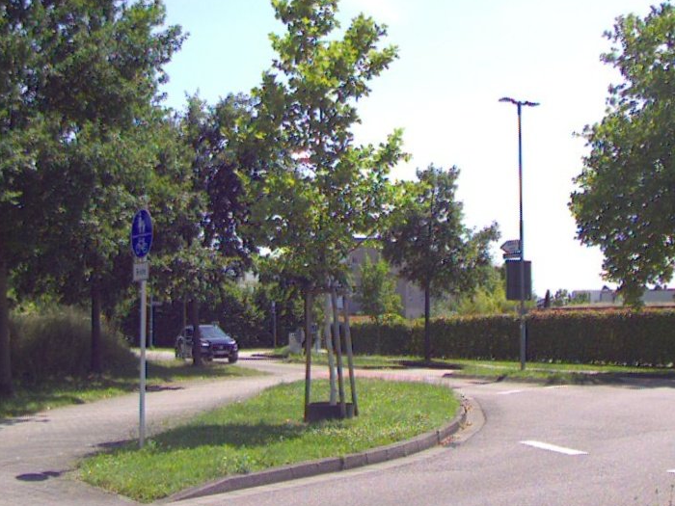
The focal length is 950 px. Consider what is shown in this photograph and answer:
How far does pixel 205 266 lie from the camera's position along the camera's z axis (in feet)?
89.2

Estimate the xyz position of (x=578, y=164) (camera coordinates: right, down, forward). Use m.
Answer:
(9.21, -3.25, 38.41)

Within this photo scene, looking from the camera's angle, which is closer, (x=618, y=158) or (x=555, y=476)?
(x=555, y=476)

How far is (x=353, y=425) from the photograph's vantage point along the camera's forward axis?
12.6m

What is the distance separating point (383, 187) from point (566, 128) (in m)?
19.4

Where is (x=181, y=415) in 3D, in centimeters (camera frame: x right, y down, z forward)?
(-243, 243, 1447)

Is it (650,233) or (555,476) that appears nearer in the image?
(555,476)

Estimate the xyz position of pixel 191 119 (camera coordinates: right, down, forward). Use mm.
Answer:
(-5081, -4436, 32779)

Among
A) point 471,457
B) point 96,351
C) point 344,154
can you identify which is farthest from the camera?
point 96,351

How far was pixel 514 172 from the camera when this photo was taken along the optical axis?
30.2m

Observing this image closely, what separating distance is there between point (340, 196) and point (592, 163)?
20.5 m

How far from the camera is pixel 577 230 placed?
33298 mm

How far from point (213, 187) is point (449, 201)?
33.8 ft

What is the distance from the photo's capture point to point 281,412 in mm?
14950

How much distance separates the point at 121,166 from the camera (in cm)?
2215

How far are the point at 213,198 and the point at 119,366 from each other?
694 centimetres

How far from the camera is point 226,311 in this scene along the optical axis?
64.1 meters

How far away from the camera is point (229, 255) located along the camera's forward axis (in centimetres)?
3197

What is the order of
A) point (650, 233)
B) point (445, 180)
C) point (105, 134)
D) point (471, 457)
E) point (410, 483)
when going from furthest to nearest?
point (445, 180) → point (650, 233) → point (105, 134) → point (471, 457) → point (410, 483)

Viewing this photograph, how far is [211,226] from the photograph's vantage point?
3552cm

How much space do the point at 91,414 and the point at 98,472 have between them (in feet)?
21.8

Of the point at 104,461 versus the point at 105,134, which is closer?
the point at 104,461

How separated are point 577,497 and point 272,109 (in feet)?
26.6
